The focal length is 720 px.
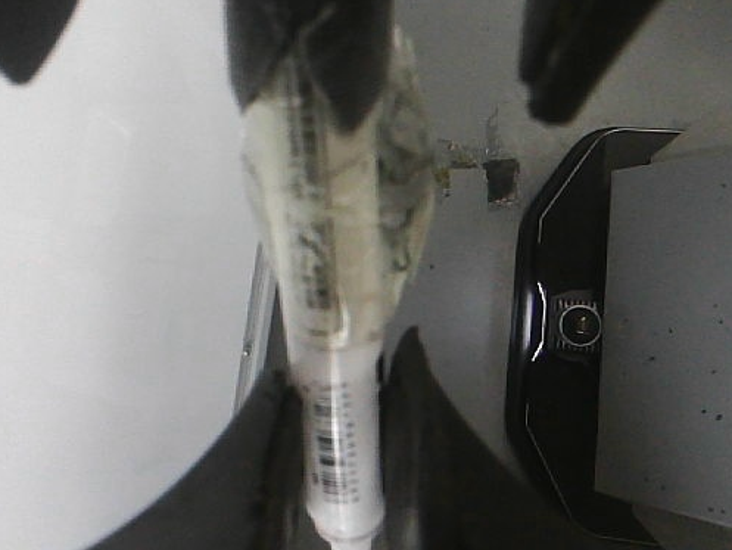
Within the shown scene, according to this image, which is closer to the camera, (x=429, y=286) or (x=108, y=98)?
(x=108, y=98)

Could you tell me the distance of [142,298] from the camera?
1.180 feet

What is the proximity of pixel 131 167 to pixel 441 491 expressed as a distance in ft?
0.986

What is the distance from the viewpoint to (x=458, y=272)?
3.614 ft

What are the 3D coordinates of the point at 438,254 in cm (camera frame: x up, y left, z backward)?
(3.2, -11.0, -110.7)

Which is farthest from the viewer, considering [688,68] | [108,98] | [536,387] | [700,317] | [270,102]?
[688,68]

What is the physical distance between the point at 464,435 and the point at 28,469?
28.3 cm

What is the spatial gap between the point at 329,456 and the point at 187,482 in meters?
0.030

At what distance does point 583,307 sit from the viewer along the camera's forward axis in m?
0.895

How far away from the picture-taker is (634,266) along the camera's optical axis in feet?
2.657

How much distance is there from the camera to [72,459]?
33.8cm

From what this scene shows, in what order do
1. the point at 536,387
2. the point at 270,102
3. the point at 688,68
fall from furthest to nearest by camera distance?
the point at 688,68, the point at 536,387, the point at 270,102

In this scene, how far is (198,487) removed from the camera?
0.085 meters

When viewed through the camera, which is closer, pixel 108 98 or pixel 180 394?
pixel 108 98

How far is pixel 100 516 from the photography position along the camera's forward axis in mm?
351

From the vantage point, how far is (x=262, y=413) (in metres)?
0.104

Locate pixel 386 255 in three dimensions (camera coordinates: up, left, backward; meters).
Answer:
(0.003, -0.003, -0.103)

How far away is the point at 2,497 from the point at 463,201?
87.8cm

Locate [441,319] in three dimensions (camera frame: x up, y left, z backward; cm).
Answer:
(-6.7, -11.4, -110.0)

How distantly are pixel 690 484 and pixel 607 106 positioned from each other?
0.620 metres

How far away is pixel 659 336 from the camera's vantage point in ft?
2.435

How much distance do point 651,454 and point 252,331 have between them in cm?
49.8

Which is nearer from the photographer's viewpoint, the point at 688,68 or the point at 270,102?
the point at 270,102
